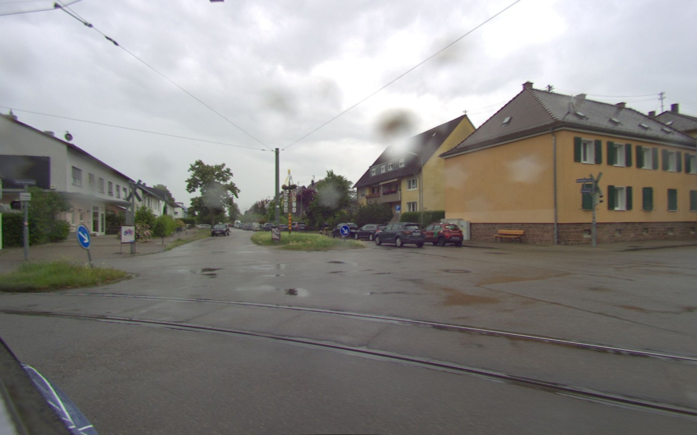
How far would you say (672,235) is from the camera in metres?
25.3

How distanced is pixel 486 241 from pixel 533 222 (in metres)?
4.10

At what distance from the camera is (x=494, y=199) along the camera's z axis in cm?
2514

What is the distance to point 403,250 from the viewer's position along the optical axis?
69.7ft

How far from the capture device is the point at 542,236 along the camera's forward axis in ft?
72.0

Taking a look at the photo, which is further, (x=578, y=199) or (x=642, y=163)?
(x=642, y=163)

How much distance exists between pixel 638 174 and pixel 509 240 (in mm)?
9156

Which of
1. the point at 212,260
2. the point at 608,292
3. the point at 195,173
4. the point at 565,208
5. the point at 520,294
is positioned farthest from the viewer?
the point at 195,173

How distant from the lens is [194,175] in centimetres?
6352

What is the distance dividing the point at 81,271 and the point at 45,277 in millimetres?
706

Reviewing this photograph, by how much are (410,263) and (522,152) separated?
586 inches

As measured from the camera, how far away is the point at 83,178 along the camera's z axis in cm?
3053

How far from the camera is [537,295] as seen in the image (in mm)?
22071

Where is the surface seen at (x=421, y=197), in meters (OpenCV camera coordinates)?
(8.59, -1.98, 39.81)

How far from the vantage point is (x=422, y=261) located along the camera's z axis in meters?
13.5

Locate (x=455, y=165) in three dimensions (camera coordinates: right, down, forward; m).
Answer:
(8.90, -3.90, 28.78)

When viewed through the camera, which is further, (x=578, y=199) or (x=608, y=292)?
(x=578, y=199)

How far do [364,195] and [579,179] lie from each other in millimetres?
36605

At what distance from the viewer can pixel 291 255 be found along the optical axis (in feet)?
57.8

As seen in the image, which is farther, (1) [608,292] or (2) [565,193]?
(2) [565,193]

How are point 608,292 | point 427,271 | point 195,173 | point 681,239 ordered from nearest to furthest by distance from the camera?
point 608,292 < point 427,271 < point 681,239 < point 195,173

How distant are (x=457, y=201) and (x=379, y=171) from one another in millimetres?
22919

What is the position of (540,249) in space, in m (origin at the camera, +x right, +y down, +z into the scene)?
(10.80, 1.76, 19.81)
